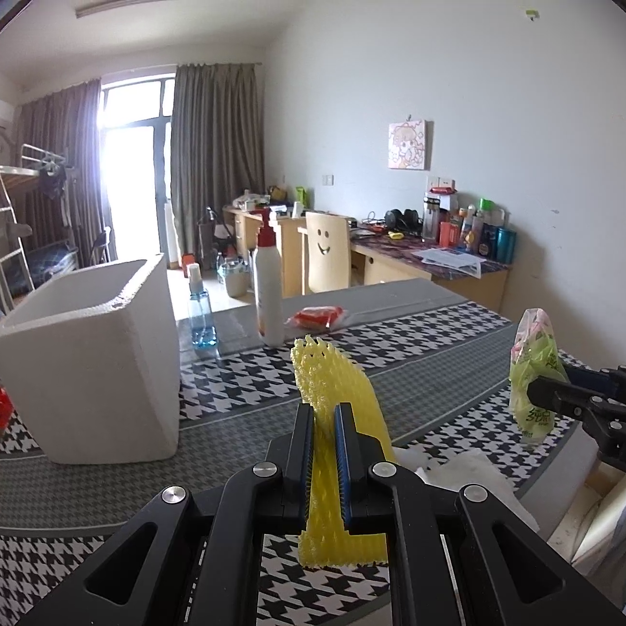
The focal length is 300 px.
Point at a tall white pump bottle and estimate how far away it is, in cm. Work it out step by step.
Position in the image: (268, 289)
Endpoints: (252, 278), (281, 277)
Size in pixels = √((281 - 252)² + (278 - 277)²) = 29 px
Physical size ≈ 4.0 cm
Depth = focal length · physical size / size in pixels = 300 · 4.0 / 29 = 41.4 cm
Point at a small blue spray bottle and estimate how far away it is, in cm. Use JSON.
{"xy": [201, 318], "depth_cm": 40.6}
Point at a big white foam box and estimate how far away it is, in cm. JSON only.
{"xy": [90, 357], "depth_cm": 17.1}
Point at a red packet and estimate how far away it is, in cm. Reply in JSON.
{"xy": [319, 318], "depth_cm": 47.7}
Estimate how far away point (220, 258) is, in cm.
278.6
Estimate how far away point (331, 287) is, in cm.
135.4
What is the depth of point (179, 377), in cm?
34.7
